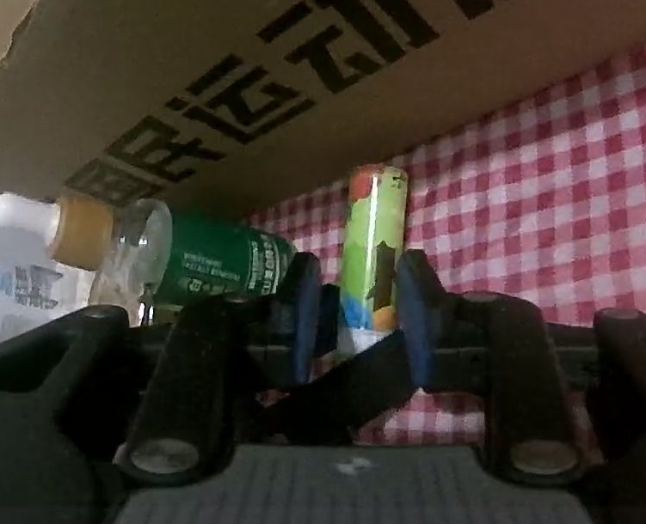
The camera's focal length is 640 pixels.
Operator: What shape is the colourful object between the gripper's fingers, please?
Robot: A slim cylinder
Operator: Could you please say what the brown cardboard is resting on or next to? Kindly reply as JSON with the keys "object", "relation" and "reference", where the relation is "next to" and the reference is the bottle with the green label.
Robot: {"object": "brown cardboard", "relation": "next to", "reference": "bottle with the green label"}
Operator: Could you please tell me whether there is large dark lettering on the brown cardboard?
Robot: Yes, there is large dark lettering on the cardboard.
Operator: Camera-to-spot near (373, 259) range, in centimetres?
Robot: 15.2 centimetres.
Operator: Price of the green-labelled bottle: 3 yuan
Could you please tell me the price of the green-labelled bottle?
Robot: The green-labelled bottle costs 3 yuan.
